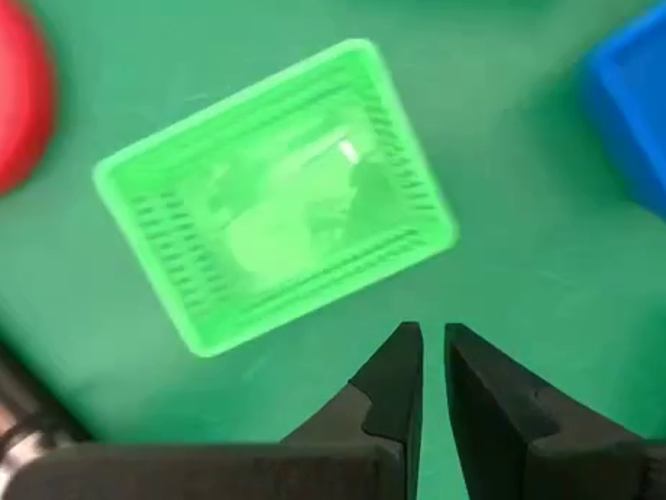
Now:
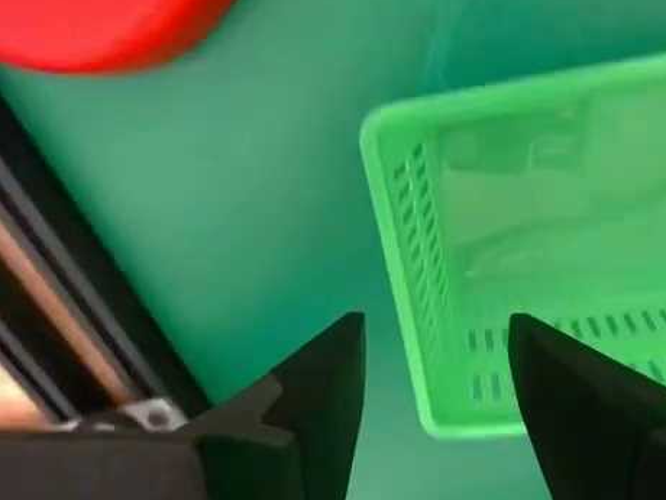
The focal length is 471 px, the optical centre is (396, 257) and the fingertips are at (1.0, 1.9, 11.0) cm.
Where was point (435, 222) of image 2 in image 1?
[198, 238]
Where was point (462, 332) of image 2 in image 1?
[238, 301]
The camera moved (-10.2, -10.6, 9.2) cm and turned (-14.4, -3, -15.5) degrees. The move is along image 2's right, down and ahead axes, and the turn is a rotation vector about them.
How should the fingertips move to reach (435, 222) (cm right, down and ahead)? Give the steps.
Same point in image 1: (198, 238)
Lens distortion: small
Without the rotation = (198, 238) rotated by (14.4, 3, 15.5) degrees = (245, 67)
Parallax in x = 245 - 435 = -190 px
Pixels from centre = 245 - 396 = -151 px
Depth = (focal length × move right - pixels from centre × move ahead) / parallax = (471 × (-10.2) - (-151) × 9.2) / (-190) = (-4804.2 - (-1389.2)) / (-190) = -3415 / (-190) = 18.0 cm
Right of the camera = (x - centre x) × depth / focal length = (435 - 396) × 18.0 / 471 = 1.5 cm
Down from the camera = (y - centre y) × depth / focal length = (222 - 257) × 18.0 / 471 = -1.3 cm
From the fingertips = (right, down, depth) - fingertips = (1.5, -1.3, 18.0) - (1.0, 1.9, 11.0) = (0.5, -3.2, 7.0) cm
Between the fingers? no
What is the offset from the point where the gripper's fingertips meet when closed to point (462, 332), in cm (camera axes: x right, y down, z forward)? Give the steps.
Same point in image 1: (238, 301)
Lens distortion: small
Without the rotation = (238, 301) rotated by (14.4, 3, 15.5) degrees = (272, 143)
Parallax in x = 272 - 462 = -190 px
Pixels from centre = 272 - 396 = -124 px
Depth = (focal length × move right - pixels from centre × move ahead) / parallax = (471 × (-10.2) - (-124) × 9.2) / (-190) = (-4804.2 - (-1140.8)) / (-190) = -3663.4 / (-190) = 19.3 cm
Right of the camera = (x - centre x) × depth / focal length = (462 - 396) × 19.3 / 471 = 2.7 cm
Down from the camera = (y - centre y) × depth / focal length = (332 - 257) × 19.3 / 471 = 3.1 cm
From the fingertips = (right, down, depth) - fingertips = (2.7, 3.1, 19.3) - (1.0, 1.9, 11.0) = (1.7, 1.2, 8.3) cm
Between the fingers? no
